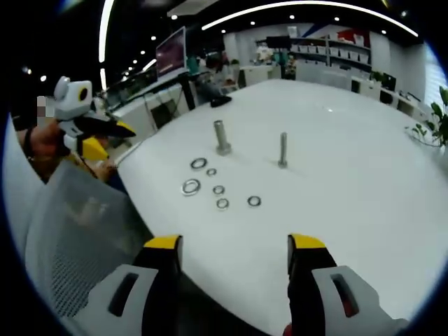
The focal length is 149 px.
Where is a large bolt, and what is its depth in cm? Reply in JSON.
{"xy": [222, 137], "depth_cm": 27.5}
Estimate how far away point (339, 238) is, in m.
0.127
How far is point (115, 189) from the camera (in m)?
0.244
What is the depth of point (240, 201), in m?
0.204
